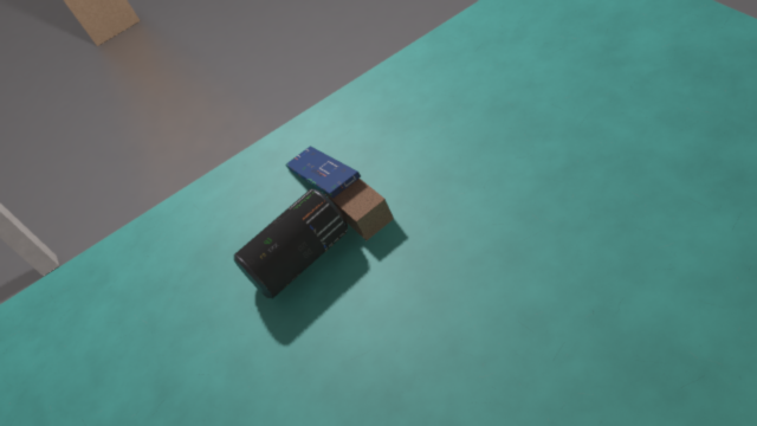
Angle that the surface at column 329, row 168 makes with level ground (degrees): 17
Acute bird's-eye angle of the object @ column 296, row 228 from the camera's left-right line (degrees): 41
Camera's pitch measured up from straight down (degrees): 45
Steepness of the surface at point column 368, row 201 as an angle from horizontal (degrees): 1
